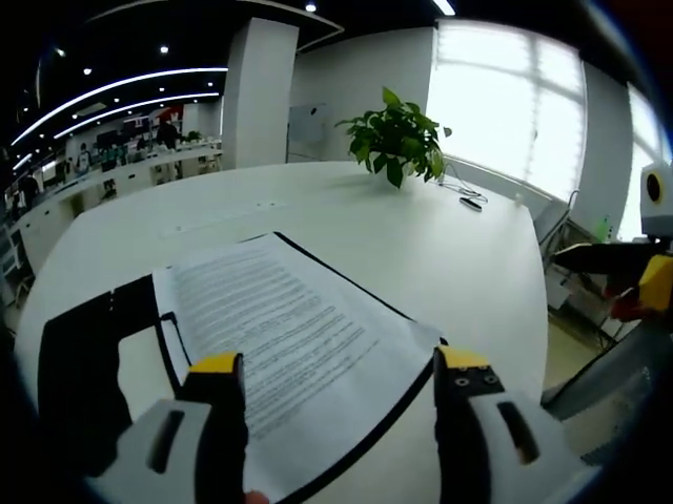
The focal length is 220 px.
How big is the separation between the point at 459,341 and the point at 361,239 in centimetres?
23.8

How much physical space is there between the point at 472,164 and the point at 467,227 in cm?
180.8

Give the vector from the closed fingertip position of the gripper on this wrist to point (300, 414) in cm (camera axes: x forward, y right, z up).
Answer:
(0.8, -3.1, -5.6)

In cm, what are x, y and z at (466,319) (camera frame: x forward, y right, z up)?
(23.4, 15.9, -8.5)

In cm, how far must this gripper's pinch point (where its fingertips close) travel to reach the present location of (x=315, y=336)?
8.0

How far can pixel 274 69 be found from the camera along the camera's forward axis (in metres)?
2.004

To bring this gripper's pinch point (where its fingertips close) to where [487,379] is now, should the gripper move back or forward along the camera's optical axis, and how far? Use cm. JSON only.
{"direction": "back", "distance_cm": 5.8}

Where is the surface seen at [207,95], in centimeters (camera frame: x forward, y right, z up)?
(433.1, -379.8, 454.8)

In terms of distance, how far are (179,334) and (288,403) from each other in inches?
4.92

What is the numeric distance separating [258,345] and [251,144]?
2.830 meters

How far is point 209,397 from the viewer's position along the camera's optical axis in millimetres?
59

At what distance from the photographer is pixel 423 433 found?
0.119 metres

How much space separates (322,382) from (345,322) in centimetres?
7.0

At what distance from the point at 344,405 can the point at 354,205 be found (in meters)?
0.484

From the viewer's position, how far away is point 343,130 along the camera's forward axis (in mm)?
2677

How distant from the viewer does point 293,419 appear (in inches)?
4.69

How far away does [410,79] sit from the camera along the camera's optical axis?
1.878 metres

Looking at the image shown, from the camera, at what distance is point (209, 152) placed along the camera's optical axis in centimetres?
189.6

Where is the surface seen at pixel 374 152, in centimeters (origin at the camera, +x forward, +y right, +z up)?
(69.7, 12.2, 34.0)

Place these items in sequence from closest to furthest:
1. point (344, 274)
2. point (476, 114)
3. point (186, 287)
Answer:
1. point (186, 287)
2. point (344, 274)
3. point (476, 114)

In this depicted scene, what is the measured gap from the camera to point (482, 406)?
45 millimetres

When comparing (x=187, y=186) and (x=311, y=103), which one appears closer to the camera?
(x=187, y=186)

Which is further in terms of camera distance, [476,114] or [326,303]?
[476,114]

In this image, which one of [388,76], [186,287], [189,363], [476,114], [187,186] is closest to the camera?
[189,363]

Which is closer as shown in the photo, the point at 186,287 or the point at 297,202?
the point at 186,287

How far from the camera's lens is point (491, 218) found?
663 mm

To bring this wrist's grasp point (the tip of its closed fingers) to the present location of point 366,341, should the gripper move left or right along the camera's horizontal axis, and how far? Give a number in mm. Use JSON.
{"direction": "right", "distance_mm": 21}
